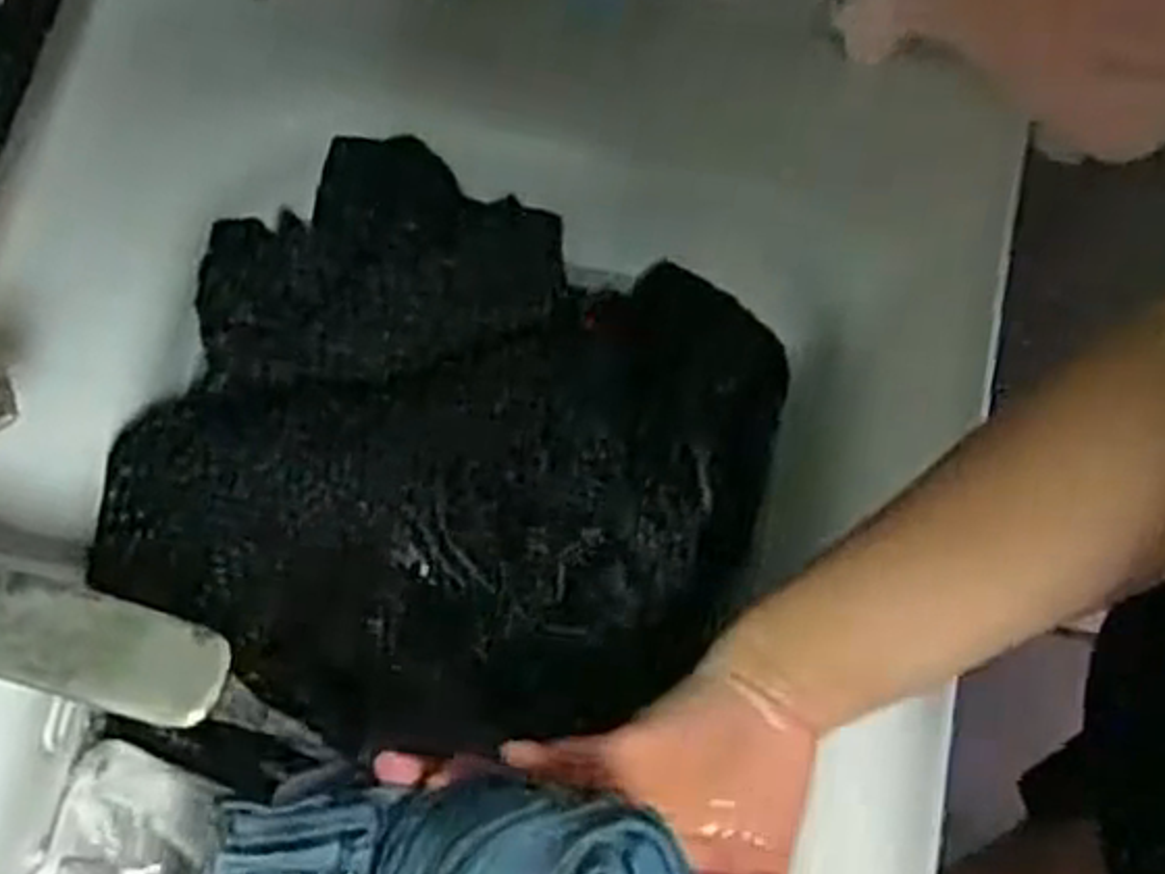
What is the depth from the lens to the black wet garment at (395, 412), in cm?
66.4
